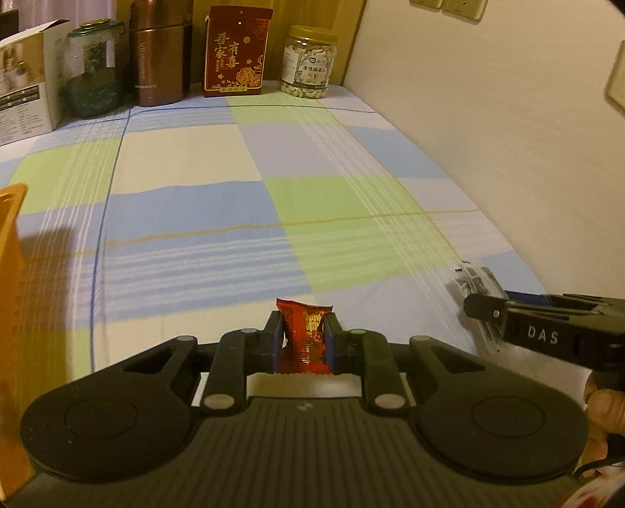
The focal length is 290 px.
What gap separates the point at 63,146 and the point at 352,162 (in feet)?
1.387

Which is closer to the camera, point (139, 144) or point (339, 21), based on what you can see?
point (139, 144)

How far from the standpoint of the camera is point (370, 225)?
0.290 meters

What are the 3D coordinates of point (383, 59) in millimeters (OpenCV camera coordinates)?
(159, -374, 482)

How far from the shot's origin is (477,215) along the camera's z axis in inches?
13.88

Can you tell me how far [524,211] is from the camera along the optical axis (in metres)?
0.301

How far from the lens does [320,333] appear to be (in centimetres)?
14.2

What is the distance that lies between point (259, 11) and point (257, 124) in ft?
0.673

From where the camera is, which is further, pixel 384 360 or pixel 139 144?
pixel 139 144

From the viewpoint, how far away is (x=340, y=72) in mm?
595

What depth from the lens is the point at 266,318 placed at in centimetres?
20.0

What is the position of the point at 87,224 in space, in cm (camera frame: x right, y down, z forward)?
(-20.8, -2.2, 22.2)

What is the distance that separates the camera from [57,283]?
0.575 feet

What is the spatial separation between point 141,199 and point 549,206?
467mm

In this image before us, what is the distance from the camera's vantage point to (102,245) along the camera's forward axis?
211mm

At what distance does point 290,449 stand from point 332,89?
26.04 inches

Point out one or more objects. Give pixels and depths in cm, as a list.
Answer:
- checked bedsheet (195, 219): 25.2 cm
- red box (237, 53): 40.2 cm
- cashew jar (309, 63): 45.4 cm
- red snack packet (305, 336): 14.2 cm

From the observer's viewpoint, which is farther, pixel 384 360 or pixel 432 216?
pixel 432 216
